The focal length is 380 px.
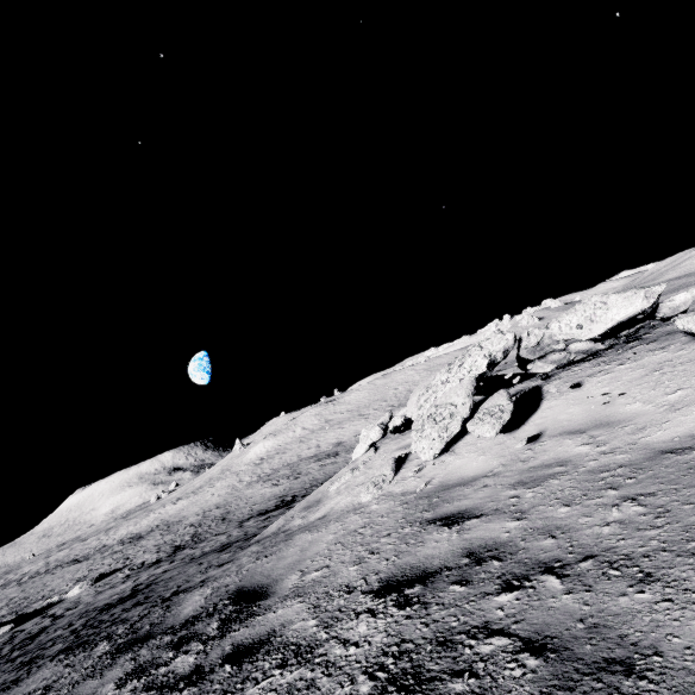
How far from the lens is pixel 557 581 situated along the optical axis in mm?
2021

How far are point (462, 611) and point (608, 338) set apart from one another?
6888 mm

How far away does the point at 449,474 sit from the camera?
204 inches

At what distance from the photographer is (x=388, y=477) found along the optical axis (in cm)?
627

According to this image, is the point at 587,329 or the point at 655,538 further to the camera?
the point at 587,329

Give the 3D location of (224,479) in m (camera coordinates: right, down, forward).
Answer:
(-22.28, 24.03, 70.36)

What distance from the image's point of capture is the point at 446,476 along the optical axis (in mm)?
5156

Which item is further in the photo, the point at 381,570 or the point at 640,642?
the point at 381,570

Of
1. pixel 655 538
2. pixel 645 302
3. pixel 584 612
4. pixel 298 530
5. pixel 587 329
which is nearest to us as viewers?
pixel 584 612

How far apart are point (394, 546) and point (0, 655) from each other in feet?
53.4

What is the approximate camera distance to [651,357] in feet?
17.0

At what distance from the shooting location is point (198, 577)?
296 inches

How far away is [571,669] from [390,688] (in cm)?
81

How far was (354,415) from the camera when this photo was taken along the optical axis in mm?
67163

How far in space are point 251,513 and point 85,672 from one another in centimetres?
2910

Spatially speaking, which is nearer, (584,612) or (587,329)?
(584,612)

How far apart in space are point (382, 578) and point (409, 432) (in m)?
5.83

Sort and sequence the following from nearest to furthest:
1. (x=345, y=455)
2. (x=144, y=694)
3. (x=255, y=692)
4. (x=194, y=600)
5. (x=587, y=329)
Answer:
(x=255, y=692), (x=144, y=694), (x=194, y=600), (x=587, y=329), (x=345, y=455)

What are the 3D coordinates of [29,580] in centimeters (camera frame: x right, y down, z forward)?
(-4655, 3418, 5772)

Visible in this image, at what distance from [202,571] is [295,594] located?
5757mm

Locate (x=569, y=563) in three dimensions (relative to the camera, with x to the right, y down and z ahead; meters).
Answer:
(1.25, 1.21, 2.13)

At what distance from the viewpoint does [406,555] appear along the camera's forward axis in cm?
322

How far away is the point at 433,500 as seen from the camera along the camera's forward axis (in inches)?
175
